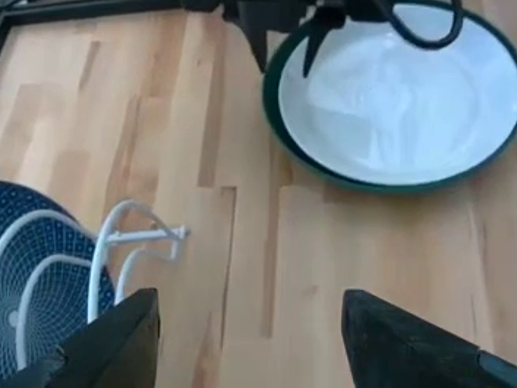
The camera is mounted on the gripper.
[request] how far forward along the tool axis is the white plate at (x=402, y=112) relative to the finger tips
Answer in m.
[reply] Approximately 0.389 m.
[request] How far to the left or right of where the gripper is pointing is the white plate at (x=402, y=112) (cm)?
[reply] 18.2 cm right.
